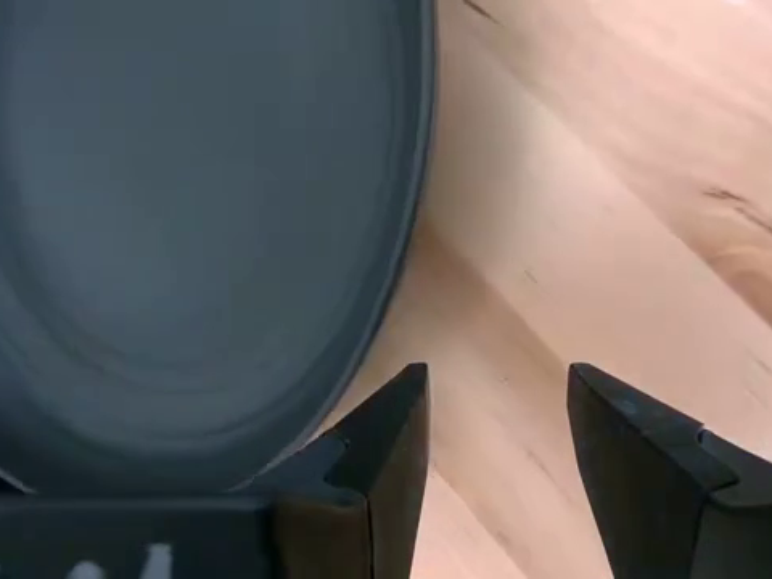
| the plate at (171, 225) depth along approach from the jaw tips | 7.2 cm. |
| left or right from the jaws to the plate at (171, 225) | Left. |
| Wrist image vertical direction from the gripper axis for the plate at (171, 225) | Up. |
